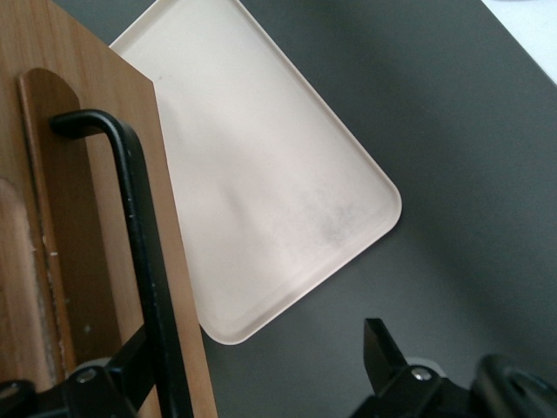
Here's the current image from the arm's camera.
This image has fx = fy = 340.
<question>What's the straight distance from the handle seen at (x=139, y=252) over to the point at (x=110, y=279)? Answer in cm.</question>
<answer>Between the handle seen at (x=139, y=252) and the point at (x=110, y=279), the distance is 4.8 cm.</answer>
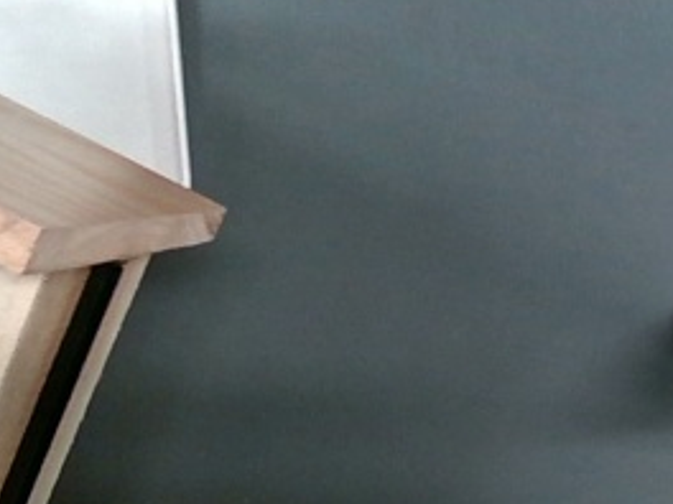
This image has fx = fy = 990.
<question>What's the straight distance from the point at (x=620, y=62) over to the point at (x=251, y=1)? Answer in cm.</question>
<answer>Between the point at (x=620, y=62) and the point at (x=251, y=1), the distance is 20.2 cm.</answer>
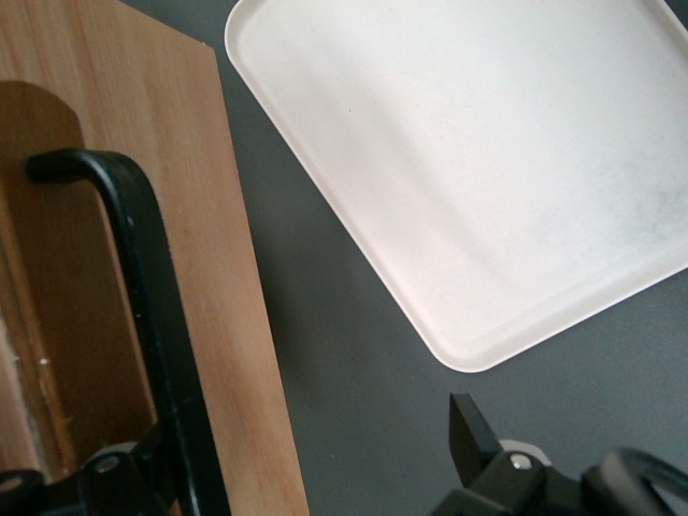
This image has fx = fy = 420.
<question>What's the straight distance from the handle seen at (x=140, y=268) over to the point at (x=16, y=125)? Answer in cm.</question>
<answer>Between the handle seen at (x=140, y=268) and the point at (x=16, y=125), the distance is 6.5 cm.</answer>
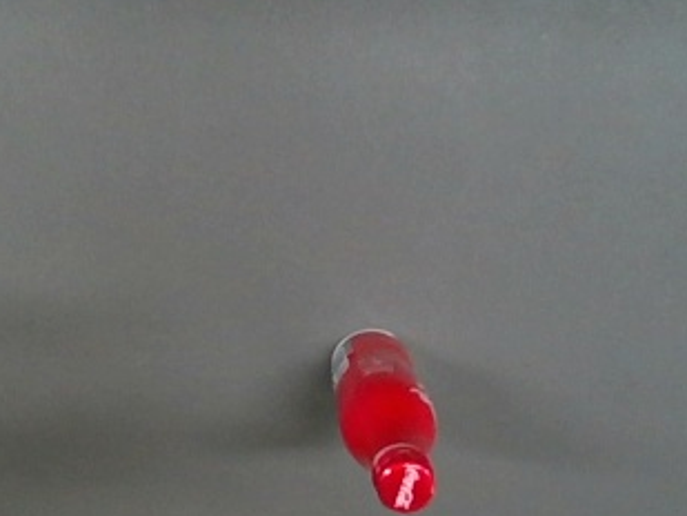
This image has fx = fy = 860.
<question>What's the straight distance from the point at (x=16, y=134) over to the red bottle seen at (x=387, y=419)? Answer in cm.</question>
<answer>Between the point at (x=16, y=134) and the red bottle seen at (x=387, y=419), the distance is 29.6 cm.</answer>
